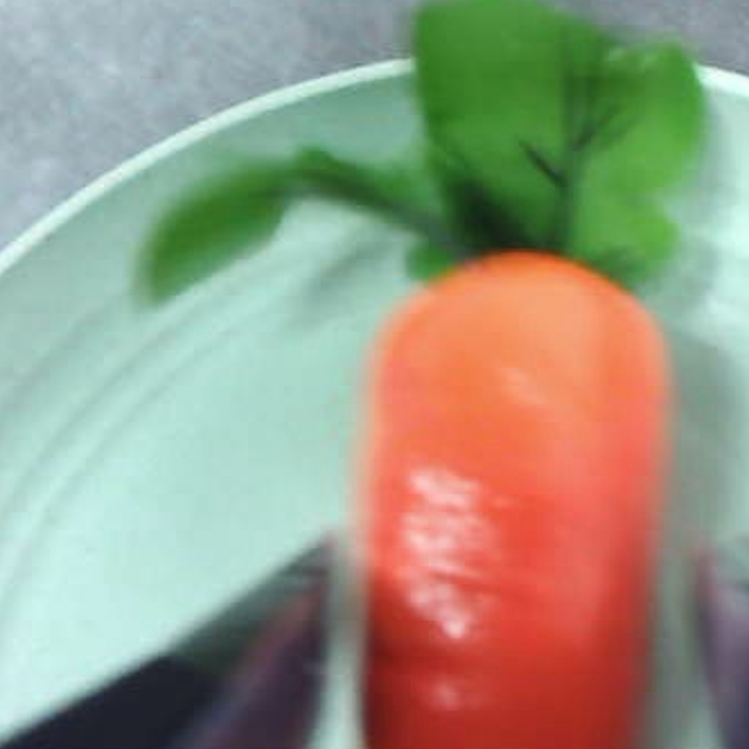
Tell me the end-effector-frame translation to the carrot at column 513, row 459. Use inches. Use a full sentence.
Answer:
Relative to the jaws and in their own frame, the carrot at column 513, row 459 is 0.0 inches to the left, 0.7 inches up and 0.3 inches back.
